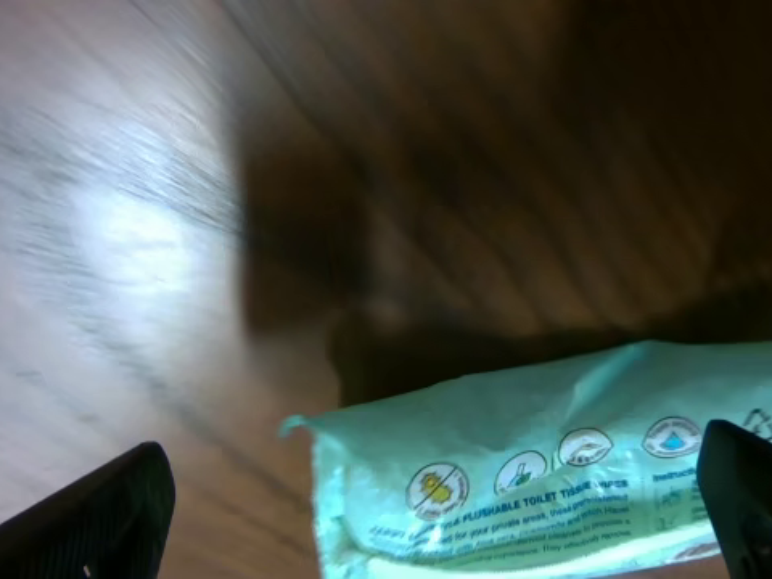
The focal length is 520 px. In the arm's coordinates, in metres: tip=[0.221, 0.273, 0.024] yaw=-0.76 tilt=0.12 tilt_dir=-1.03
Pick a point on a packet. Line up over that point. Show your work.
Packet: pixel (512, 473)
Where the gripper would land: (413, 416)
Gap right in the image ≈ 0.022 m
Gap up in the image ≈ -0.013 m
Image right, in the arm's axes = (cos(yaw), sin(yaw)) = (cos(-0.76), sin(-0.76)) = (0.725, -0.689)
Image up, in the arm's axes = (-sin(yaw), cos(yaw)) = (0.689, 0.725)
Move = gap right × image right + gap up × image up = 0.022 × (0.725, -0.689) + (-0.013) × (0.689, 0.725) = (0.007, -0.025) m
Target = tip + move = (0.221, 0.273) + (0.007, -0.025) = (0.228, 0.248) m
Length of the move = √(0.007² + (-0.025)²) = 0.026 m
Lined up before moving (within 0.02 m)? 0.026 ≥ 0.02, so no
